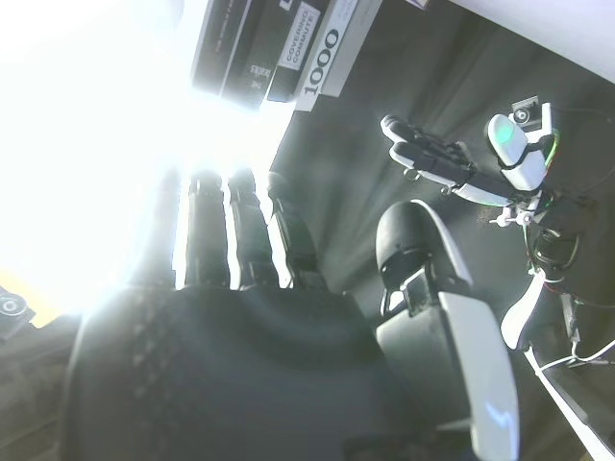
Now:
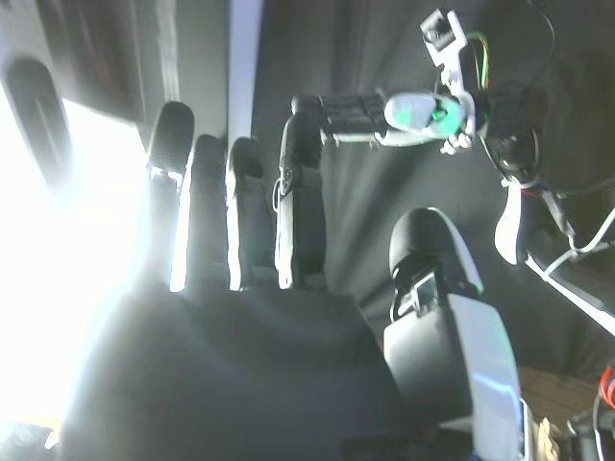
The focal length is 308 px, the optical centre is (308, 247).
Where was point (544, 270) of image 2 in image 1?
[540, 366]
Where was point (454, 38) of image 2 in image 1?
[539, 126]
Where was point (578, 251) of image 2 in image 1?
[577, 358]
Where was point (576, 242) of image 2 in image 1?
[577, 349]
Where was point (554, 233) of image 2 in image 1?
[560, 336]
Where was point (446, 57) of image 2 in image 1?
[527, 139]
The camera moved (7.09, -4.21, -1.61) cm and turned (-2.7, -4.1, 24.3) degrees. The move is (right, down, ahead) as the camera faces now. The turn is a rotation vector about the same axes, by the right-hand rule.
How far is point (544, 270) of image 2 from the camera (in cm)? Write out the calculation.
Same point in image 1: (540, 366)
Lens distortion: too large to triangulate
Estimated depth ≈ 44.7 cm
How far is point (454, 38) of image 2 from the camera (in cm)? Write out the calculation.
Same point in image 1: (539, 126)
Lens distortion: too large to triangulate
Estimated depth ≈ 48.7 cm
